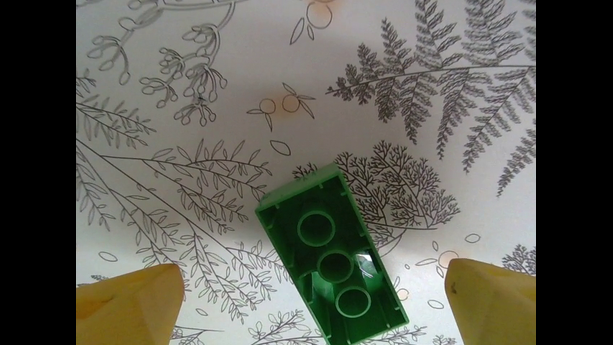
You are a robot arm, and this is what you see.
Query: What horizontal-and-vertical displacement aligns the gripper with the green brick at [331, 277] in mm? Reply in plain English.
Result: Needs 7 millimetres to the right and 7 millimetres down to point at the green brick at [331, 277].
